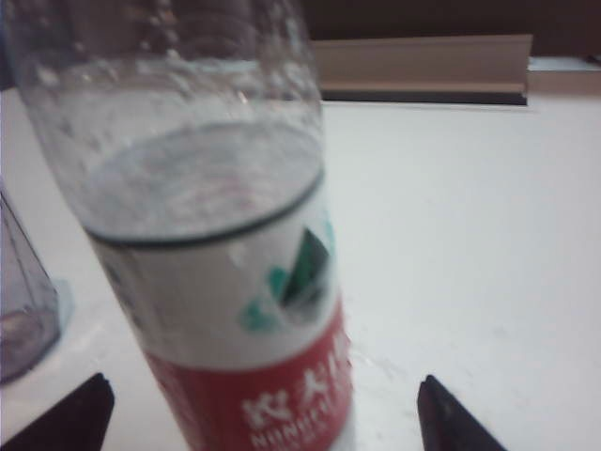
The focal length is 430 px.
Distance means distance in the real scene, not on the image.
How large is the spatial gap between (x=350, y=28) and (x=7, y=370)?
564 mm

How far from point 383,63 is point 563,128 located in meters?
0.264

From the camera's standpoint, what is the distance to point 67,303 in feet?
0.883

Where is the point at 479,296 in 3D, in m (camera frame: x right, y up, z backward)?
(0.096, -0.040, -0.236)

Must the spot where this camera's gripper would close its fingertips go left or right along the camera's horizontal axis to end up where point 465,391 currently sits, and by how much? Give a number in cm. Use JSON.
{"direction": "right", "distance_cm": 7.9}

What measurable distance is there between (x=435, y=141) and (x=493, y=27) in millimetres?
234

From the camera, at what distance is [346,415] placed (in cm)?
17.4

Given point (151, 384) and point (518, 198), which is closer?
point (151, 384)

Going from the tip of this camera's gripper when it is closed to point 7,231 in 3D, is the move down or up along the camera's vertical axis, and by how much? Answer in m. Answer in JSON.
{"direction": "up", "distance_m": 0.034}

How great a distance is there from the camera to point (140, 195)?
9.2 centimetres

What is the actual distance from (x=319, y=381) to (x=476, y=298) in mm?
134

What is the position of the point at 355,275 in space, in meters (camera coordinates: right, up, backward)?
(0.030, -0.032, -0.262)

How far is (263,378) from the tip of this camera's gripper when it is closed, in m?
0.024

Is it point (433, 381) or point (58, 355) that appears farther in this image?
point (58, 355)

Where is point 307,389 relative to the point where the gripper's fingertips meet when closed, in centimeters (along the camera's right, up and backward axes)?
(0.9, -1.4, -3.7)

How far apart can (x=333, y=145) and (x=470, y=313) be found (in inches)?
9.92

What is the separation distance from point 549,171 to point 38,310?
1.214 feet

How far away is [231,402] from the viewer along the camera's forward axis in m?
0.120

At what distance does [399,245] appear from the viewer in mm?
283

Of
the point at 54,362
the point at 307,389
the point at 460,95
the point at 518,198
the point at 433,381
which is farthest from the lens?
the point at 460,95

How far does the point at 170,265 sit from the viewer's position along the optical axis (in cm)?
9.5

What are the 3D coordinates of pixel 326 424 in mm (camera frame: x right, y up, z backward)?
(7, -71, -151)

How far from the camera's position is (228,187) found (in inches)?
3.79

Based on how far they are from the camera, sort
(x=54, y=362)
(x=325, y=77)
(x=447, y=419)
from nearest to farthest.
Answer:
1. (x=447, y=419)
2. (x=54, y=362)
3. (x=325, y=77)

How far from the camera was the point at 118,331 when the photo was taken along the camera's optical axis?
0.799 feet

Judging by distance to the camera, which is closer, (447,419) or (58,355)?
(447,419)

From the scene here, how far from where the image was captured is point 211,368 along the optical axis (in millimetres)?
112
